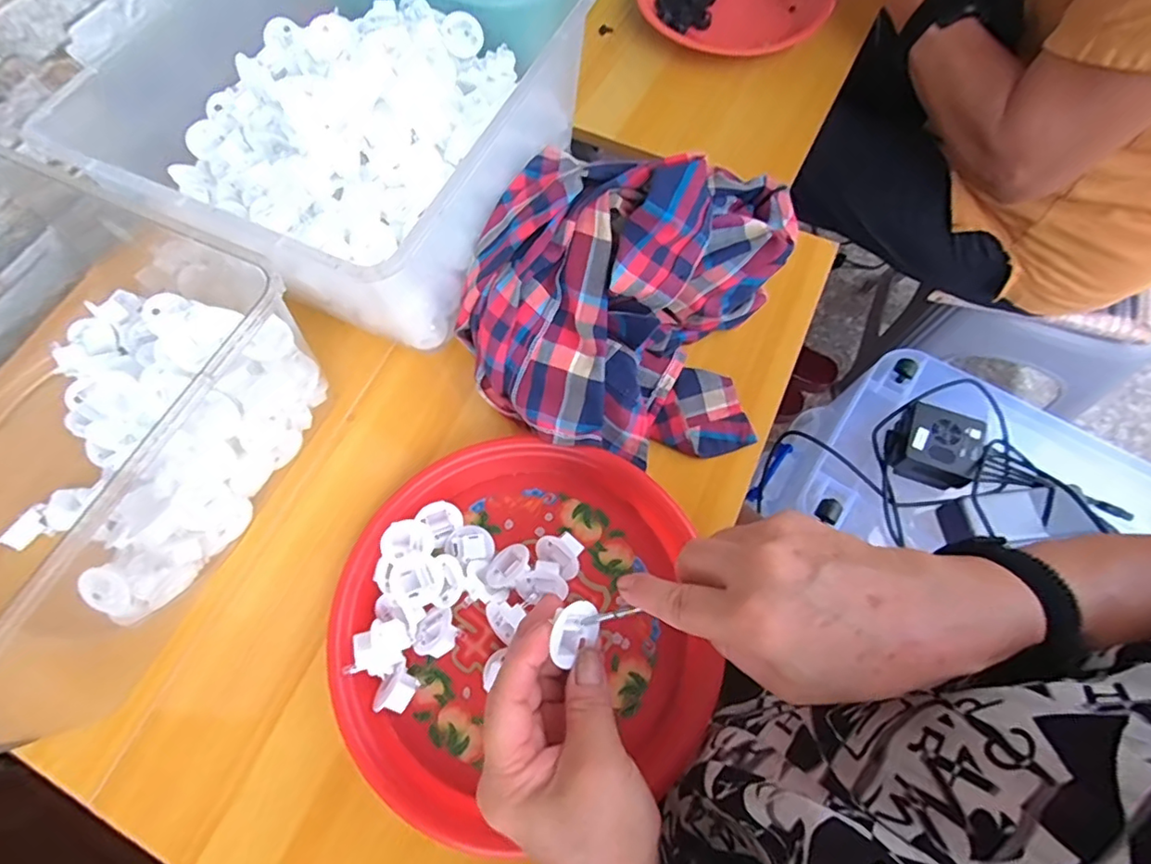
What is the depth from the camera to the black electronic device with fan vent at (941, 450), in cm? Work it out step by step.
Edges: (886, 431), (980, 461)
Actual span across the line of sight ≈ 11.1 cm
Span in pixels = sqrt((980 - 886)^2 + (461 - 431)^2) = 99 px
Focal length ≈ 560 px
Distance = focal length * actual span / span in pixels = 560 * 11.1 / 99 = 62.8 cm
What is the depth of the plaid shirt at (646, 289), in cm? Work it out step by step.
Edges: (460, 302), (765, 302)
Actual span across the line of sight ≈ 21.0 cm
Span in pixels = 765 - 460 = 305 px
Distance = focal length * actual span / span in pixels = 560 * 21.0 / 305 = 38.6 cm
